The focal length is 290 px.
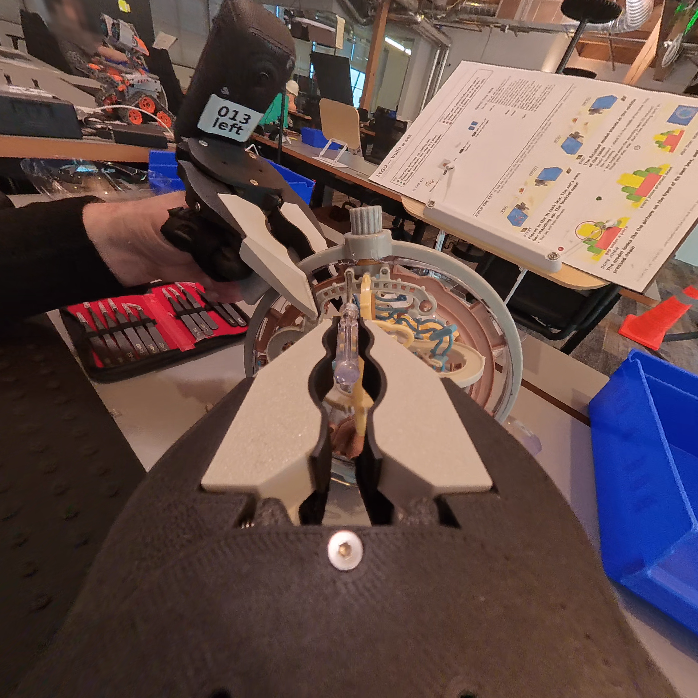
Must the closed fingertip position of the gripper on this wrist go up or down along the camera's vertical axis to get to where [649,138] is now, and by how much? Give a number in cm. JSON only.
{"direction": "up", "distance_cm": 27.0}

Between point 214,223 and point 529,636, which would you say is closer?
point 529,636

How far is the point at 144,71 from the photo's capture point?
749mm

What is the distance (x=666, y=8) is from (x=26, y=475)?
6144mm

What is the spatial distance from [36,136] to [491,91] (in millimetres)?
831

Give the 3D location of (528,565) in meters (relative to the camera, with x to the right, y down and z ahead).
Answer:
(0.031, 0.038, 0.051)

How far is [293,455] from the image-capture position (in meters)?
0.069

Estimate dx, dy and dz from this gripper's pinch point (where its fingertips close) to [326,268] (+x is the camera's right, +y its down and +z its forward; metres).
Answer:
(-0.016, -0.041, 0.051)

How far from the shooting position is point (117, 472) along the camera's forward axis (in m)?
0.228

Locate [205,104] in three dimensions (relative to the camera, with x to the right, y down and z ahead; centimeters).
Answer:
(-9.5, -16.2, 19.4)

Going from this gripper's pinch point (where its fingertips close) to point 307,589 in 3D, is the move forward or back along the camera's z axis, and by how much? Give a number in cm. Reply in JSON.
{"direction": "back", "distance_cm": 10.8}

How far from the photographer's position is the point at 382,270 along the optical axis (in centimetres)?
18.2

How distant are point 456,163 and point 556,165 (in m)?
0.141

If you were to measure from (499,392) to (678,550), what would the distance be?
0.297m

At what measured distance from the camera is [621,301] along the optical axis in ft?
10.622

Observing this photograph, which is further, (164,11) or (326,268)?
(164,11)

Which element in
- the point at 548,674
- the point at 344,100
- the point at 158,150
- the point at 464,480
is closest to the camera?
the point at 548,674

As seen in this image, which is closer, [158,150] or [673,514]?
[673,514]

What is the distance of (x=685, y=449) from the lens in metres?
0.412

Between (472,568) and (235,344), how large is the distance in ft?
1.253

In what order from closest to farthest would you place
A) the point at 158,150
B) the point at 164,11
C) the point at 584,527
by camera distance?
the point at 584,527
the point at 158,150
the point at 164,11

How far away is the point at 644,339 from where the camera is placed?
2.474m

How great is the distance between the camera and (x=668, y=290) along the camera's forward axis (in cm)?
373.4

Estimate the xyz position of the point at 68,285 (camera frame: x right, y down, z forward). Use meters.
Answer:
(-0.251, -0.057, 0.262)

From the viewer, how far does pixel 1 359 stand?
0.895 feet

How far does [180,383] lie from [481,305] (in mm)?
310

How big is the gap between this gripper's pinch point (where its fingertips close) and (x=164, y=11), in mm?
7525
